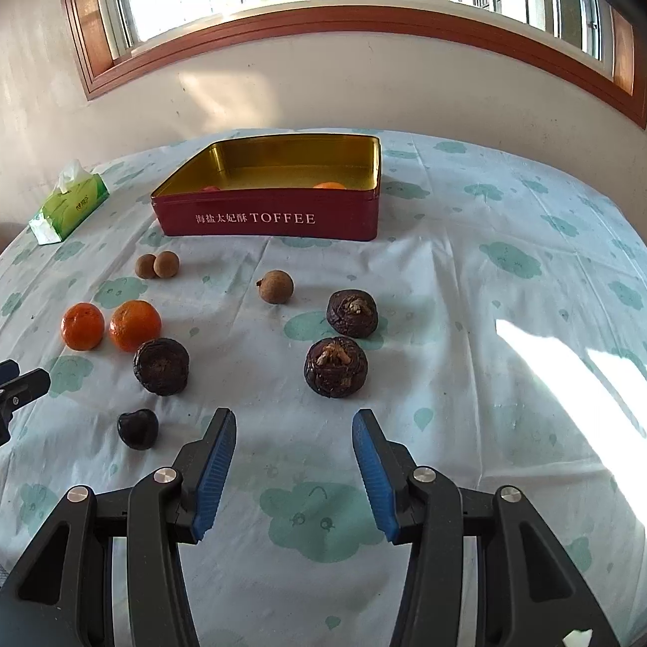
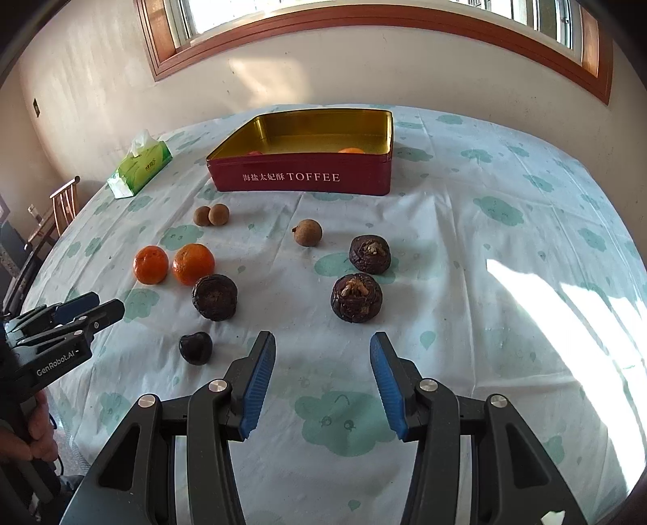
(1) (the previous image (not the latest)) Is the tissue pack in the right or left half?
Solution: Left
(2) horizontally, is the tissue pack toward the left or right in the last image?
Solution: Left
